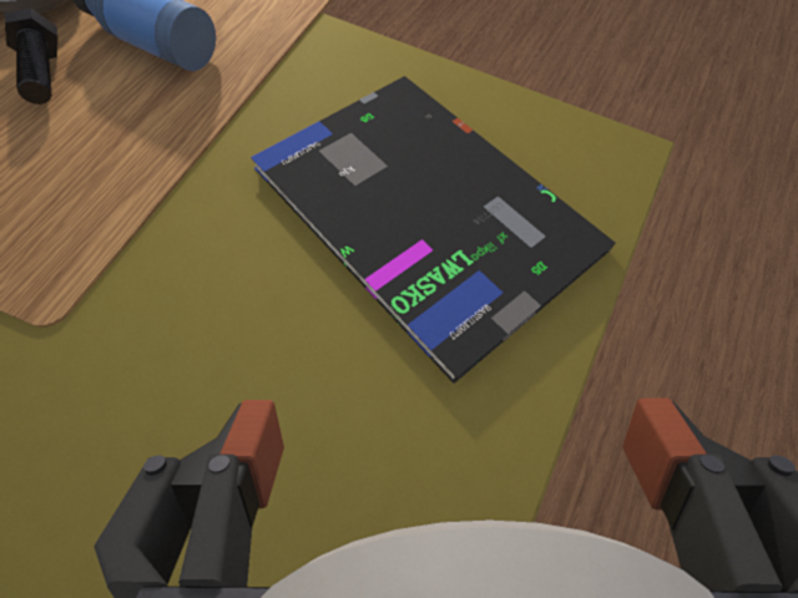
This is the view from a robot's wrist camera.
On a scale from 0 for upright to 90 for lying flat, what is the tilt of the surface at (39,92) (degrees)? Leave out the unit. 0
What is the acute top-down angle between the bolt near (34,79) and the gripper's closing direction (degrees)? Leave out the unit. 68
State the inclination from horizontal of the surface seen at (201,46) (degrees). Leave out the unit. 90
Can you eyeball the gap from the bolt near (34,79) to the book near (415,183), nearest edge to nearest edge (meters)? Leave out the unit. 0.156
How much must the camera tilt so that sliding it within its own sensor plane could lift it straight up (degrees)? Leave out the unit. 61
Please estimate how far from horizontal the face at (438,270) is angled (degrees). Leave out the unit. 0
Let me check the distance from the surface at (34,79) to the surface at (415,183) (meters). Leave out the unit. 0.274
